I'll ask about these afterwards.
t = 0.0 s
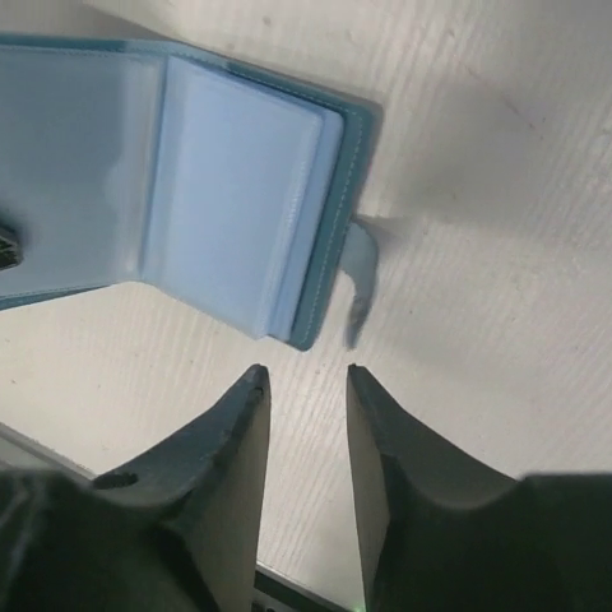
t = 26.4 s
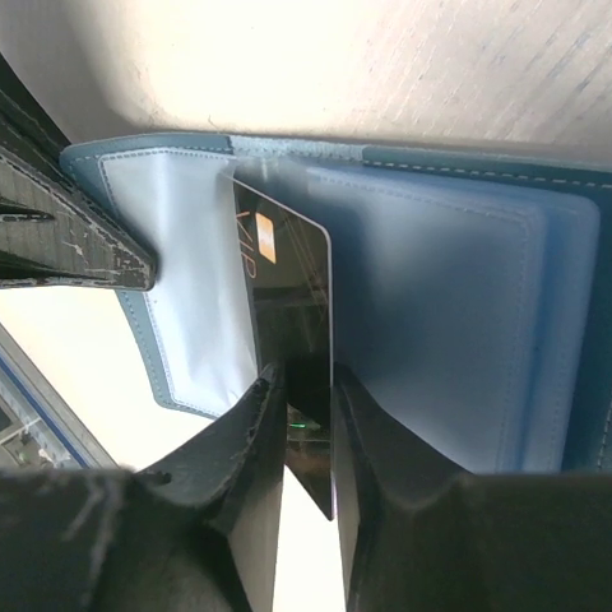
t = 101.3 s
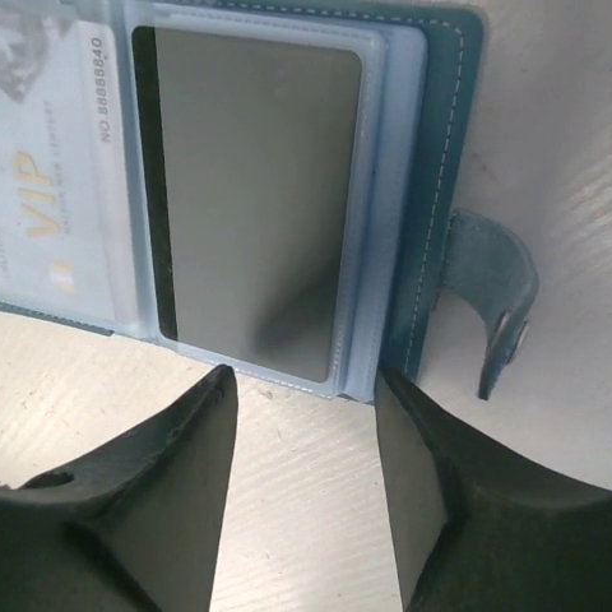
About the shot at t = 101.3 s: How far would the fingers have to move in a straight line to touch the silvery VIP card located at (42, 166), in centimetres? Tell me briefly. 9.2 cm away.
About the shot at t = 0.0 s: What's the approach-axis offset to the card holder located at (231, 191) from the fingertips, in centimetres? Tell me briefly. The card holder located at (231, 191): 8.7 cm.
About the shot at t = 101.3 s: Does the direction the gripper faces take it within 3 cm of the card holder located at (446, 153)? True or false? False
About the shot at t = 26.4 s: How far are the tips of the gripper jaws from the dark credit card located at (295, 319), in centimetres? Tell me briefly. It's 1.7 cm.
